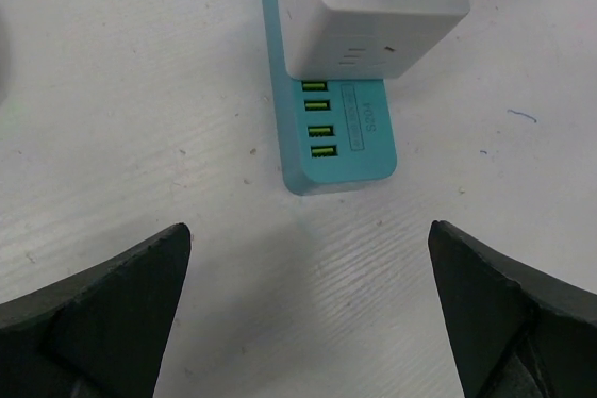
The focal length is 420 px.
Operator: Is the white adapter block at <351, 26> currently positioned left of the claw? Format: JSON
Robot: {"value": false}
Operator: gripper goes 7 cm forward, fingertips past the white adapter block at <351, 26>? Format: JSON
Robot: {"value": true}
